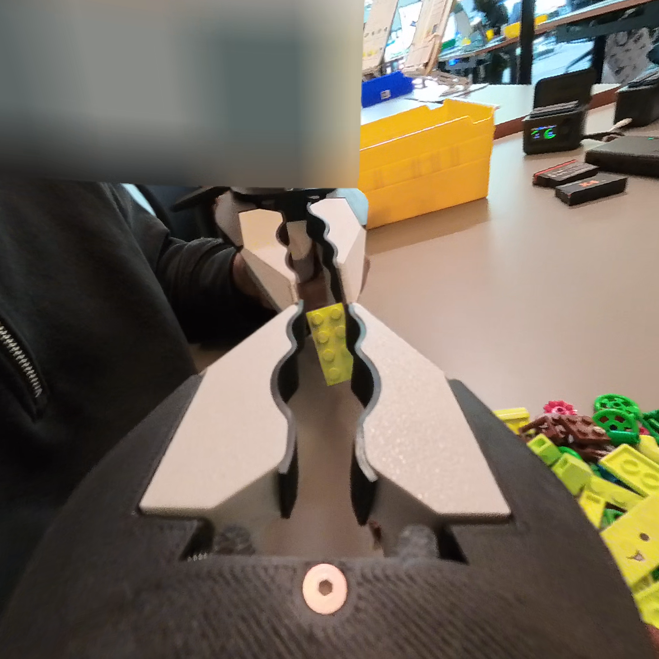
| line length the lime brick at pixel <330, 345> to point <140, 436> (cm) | 9 |
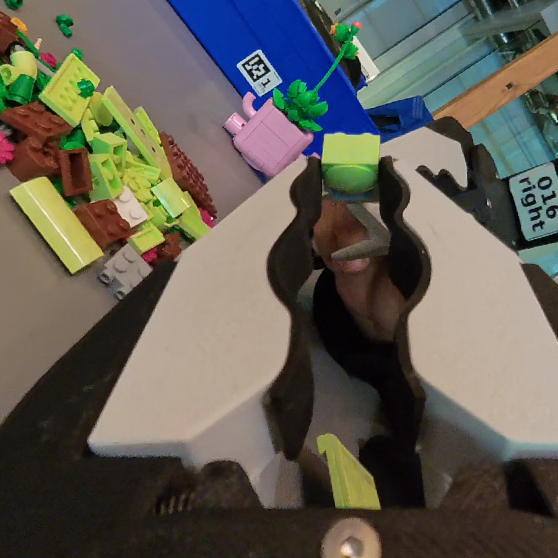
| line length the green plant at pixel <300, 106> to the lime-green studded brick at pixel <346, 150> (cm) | 26 |
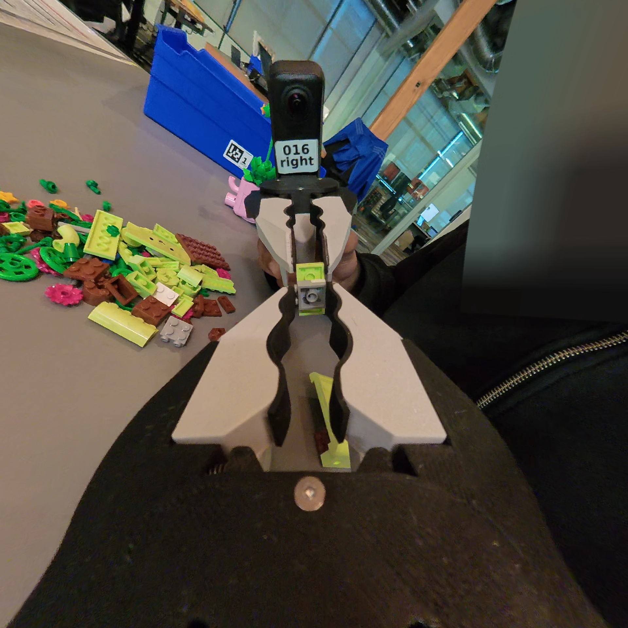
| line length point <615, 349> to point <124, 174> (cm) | 41 |
